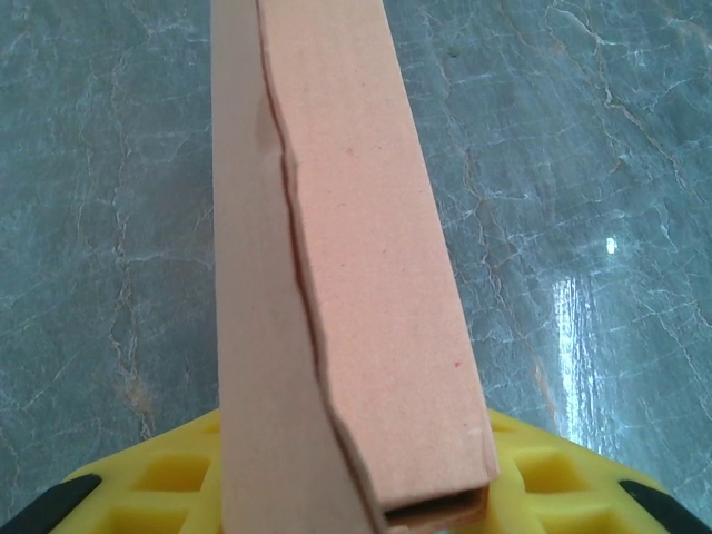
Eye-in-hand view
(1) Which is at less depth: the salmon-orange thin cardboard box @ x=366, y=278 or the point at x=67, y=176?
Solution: salmon-orange thin cardboard box @ x=366, y=278
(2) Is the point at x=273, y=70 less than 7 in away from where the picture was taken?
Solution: yes
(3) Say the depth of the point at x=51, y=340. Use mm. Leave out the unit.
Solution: 187
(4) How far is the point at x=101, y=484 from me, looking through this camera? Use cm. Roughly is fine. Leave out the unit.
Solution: 6
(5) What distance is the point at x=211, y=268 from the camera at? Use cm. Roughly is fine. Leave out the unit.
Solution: 20
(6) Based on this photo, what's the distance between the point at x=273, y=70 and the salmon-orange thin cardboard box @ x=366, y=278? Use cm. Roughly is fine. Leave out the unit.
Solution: 4
